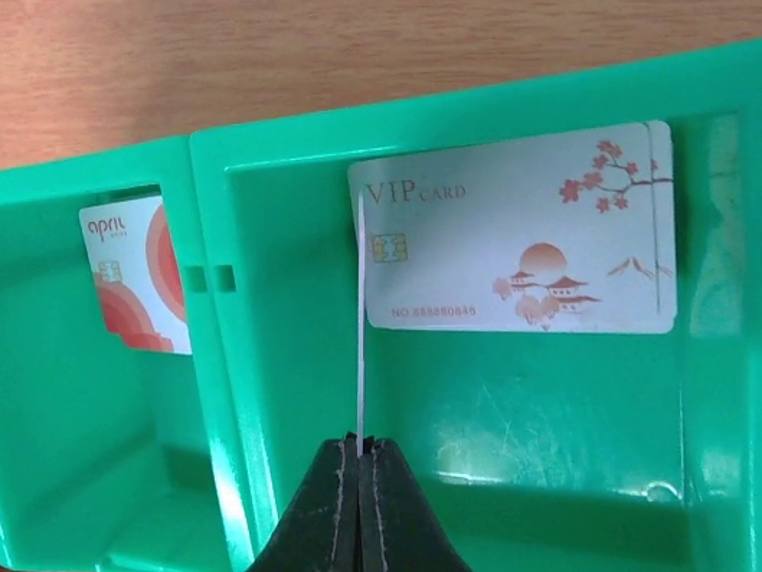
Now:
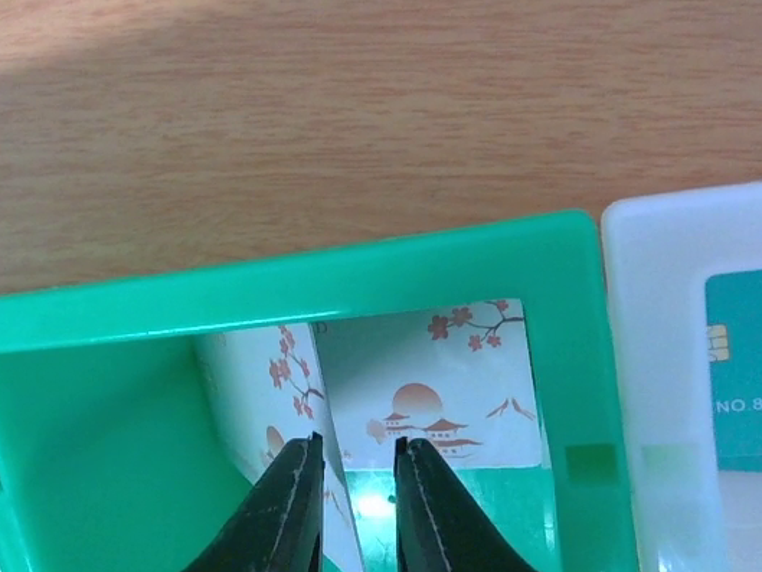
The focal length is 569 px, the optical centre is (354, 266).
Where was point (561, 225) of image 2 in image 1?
out of view
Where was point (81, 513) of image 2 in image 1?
[283, 329]
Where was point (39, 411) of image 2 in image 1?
[262, 233]
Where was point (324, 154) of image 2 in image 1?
[492, 53]
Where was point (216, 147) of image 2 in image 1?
[389, 46]
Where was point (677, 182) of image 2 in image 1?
out of view
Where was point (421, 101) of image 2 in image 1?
[592, 3]
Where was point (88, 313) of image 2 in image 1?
[339, 131]
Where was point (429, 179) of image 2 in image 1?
hidden
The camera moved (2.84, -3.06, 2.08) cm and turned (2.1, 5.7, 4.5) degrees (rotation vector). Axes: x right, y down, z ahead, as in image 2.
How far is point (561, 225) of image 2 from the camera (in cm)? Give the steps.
In image 1: out of view, so can't triangulate
Estimated depth ≈ 7.2 cm
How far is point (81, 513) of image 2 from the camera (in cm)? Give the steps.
In image 1: (283, 329)
Lens distortion: small
Without the rotation = (283, 329) rotated by (-2.1, -5.7, -4.5) degrees = (230, 359)
Disparity in y = 359 - 513 = -154 px
Pixels from centre = 359 - 266 = 93 px
Depth = (focal length × move down - pixels from centre × move ahead) / disparity = (569 × (-3.06) - 93 × 2.08) / (-154) = (-1741.14 - 193.44) / (-154) = -1934.58 / (-154) = 12.6 cm
